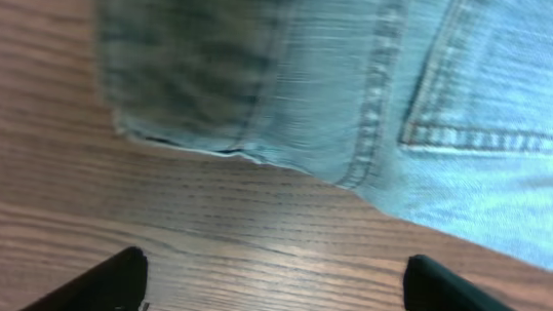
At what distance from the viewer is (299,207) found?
178 millimetres

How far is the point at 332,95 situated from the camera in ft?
0.517

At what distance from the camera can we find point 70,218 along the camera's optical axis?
174 millimetres

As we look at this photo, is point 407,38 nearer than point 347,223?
Yes

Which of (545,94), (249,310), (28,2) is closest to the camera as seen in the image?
(28,2)

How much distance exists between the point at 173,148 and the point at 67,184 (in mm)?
58

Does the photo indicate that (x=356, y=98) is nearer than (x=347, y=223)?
Yes

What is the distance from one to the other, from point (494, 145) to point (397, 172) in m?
0.051

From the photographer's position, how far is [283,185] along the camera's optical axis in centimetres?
17.3

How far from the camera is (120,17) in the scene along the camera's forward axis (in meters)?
0.142

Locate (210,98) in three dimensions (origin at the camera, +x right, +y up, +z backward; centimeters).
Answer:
(-3.1, 2.7, -15.6)

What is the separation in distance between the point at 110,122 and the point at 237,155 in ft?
0.204

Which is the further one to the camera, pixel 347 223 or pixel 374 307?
pixel 374 307

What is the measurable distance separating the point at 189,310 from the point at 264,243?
2.51 inches

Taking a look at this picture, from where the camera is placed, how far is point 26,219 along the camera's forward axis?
0.173m

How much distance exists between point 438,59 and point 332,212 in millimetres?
92

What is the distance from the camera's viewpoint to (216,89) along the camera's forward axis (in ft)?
0.507

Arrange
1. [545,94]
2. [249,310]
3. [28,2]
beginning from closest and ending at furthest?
[28,2]
[545,94]
[249,310]

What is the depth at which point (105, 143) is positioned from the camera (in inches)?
6.34

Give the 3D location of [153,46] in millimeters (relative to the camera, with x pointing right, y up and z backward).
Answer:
(-55, 48, -147)

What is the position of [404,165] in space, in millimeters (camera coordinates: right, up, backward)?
(66, -5, -172)

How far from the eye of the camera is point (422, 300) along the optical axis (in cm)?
8.5

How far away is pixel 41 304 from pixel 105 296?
0.013 m
